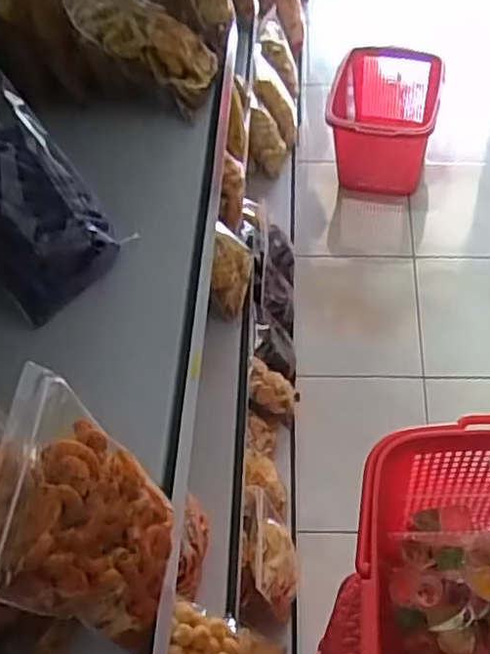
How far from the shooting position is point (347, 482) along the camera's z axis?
147.2 centimetres

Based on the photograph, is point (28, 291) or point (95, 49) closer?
point (28, 291)

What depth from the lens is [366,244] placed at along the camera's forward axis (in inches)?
82.22

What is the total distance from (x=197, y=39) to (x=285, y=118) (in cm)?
130.8

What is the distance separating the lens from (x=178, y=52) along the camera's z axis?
26.91 inches

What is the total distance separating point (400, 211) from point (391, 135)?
0.856 feet

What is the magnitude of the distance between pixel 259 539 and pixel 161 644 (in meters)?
0.42

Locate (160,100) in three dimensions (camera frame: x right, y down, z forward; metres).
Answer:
(-0.074, -0.206, 0.680)

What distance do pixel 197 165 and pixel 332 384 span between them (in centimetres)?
88.8

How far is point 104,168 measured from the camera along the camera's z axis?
0.71 metres

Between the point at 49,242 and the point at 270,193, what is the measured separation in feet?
4.72

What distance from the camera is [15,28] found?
672 millimetres

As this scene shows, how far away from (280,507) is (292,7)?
5.744 ft

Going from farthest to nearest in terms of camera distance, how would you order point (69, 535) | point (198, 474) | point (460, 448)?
point (198, 474) → point (460, 448) → point (69, 535)

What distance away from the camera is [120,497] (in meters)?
0.32

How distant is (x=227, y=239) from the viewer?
3.132ft

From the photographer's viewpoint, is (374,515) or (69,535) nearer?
(69,535)

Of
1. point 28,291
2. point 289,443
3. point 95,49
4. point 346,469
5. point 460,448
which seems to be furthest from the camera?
point 346,469

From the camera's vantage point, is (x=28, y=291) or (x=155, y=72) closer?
(x=28, y=291)

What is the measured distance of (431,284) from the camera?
1.81m

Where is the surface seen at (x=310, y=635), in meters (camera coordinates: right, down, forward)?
(0.129, 0.630, 1.187)

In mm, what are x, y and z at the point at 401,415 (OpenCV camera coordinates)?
(383, 215, 1494)

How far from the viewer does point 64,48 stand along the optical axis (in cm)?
68.3
